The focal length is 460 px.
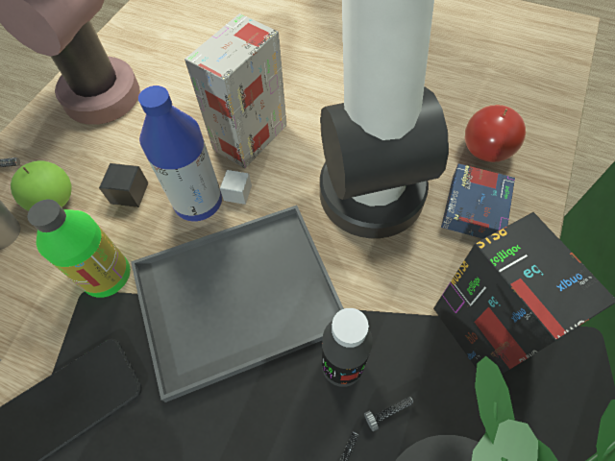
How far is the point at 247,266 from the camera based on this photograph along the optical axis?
0.562 metres

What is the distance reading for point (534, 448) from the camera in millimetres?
295

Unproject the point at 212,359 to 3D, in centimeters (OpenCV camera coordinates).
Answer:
(-10.5, 14.4, 50.7)

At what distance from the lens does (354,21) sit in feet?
1.300

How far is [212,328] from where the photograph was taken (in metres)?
0.524

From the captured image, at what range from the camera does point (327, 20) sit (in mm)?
793

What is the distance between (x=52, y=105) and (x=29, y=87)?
4.401 feet

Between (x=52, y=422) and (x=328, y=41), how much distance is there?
0.666 m

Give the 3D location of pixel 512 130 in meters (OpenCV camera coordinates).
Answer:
(0.261, -0.128, 0.579)

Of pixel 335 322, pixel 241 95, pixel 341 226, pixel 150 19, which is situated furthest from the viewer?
pixel 150 19

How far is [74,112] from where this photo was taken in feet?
2.181

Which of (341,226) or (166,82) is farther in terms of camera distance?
(166,82)

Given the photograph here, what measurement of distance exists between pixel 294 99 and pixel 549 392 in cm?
51.5

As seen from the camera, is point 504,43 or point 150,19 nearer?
point 504,43

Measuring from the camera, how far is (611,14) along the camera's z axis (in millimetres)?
1932

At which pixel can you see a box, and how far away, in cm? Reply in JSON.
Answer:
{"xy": [239, 88], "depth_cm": 53.1}

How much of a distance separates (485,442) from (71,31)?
0.624 meters

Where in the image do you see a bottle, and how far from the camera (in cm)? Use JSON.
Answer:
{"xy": [79, 249], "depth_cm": 46.3}

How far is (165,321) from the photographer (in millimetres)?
530
